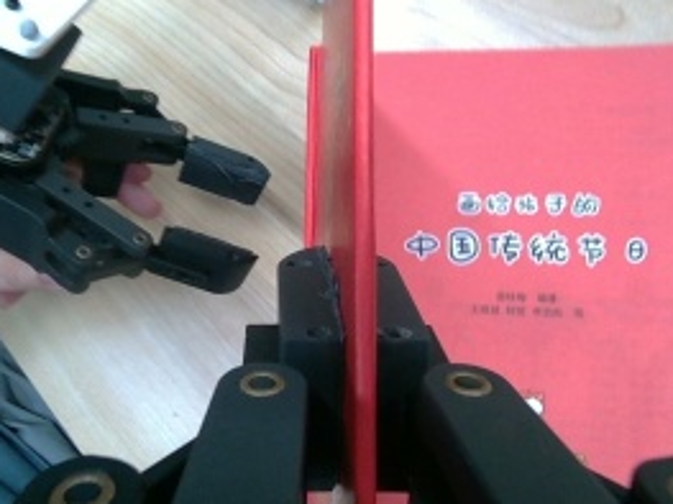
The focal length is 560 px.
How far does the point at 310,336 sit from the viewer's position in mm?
78

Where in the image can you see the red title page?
(561, 249)

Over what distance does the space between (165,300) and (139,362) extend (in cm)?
3.9

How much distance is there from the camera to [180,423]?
299 millimetres

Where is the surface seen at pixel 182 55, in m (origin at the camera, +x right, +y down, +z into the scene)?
(-0.092, -0.118, 0.326)

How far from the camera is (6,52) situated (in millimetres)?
167

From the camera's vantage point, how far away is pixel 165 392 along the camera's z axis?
0.996ft

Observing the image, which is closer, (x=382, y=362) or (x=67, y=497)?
(x=67, y=497)

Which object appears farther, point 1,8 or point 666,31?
point 666,31

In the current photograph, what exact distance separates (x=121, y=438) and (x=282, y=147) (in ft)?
0.623

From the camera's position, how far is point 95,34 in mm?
348

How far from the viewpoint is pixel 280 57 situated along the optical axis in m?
0.307

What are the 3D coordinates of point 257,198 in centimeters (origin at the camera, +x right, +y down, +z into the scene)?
(-3.9, -2.6, 27.1)

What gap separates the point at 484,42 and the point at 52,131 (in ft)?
0.659

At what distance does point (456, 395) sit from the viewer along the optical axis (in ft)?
0.220

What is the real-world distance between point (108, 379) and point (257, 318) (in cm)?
10.3

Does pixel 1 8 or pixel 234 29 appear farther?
pixel 234 29

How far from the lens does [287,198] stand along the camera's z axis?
29.6cm
